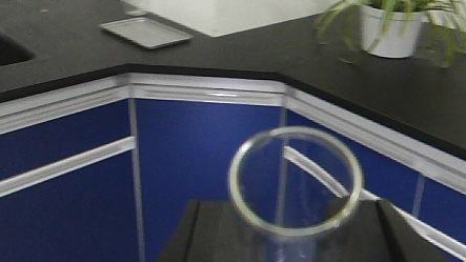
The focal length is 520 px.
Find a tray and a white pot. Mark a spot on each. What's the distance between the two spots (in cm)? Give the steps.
Tray: at (145, 32), depth ≈ 139.5 cm
White pot: at (398, 42), depth ≈ 134.0 cm
Difference in the image plane ≈ 66.4 cm
Depth difference = 139.5 - 134.0 = 5.5 cm
Straight-line distance = √(difference in the image plane² + depth difference²) = √(66.4² + 5.5²) = 66.6 cm
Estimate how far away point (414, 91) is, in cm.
116.8
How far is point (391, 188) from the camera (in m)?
1.114
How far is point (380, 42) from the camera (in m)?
1.350
